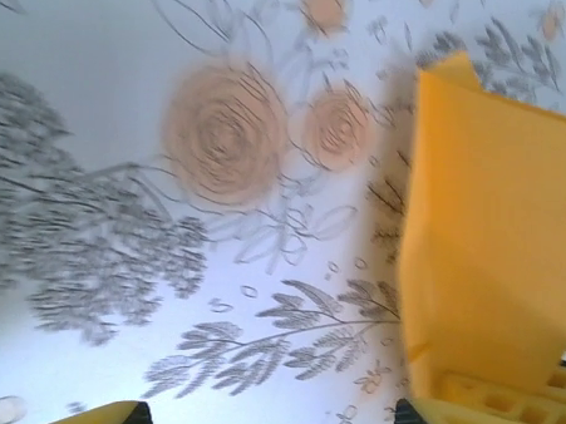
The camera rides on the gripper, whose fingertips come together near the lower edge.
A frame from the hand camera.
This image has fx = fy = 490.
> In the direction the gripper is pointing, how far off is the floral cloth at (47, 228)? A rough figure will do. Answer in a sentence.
Depth-wise, along the approach, the floral cloth at (47, 228) lies in front of the fingers by 0.04 m.
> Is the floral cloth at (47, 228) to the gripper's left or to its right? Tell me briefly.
The floral cloth at (47, 228) lies to the gripper's left.
